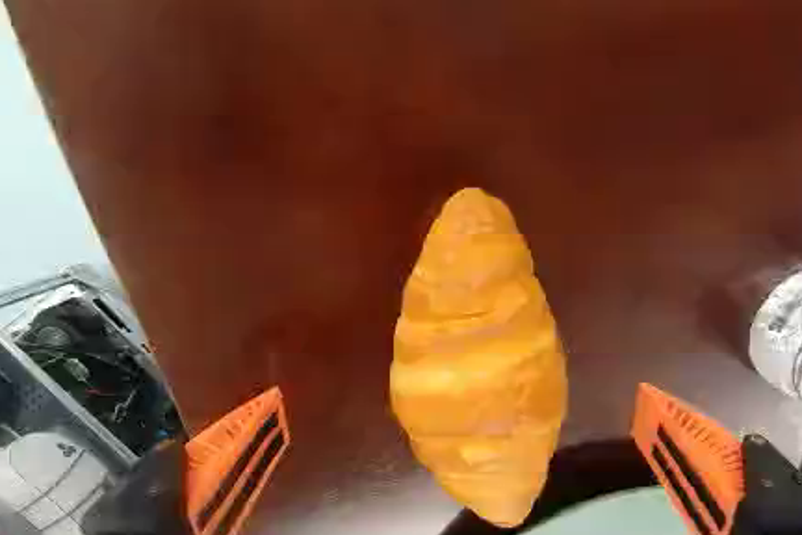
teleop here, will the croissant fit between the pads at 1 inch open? no
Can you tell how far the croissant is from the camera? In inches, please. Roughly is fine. about 6 inches
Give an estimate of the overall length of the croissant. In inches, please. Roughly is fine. about 5 inches
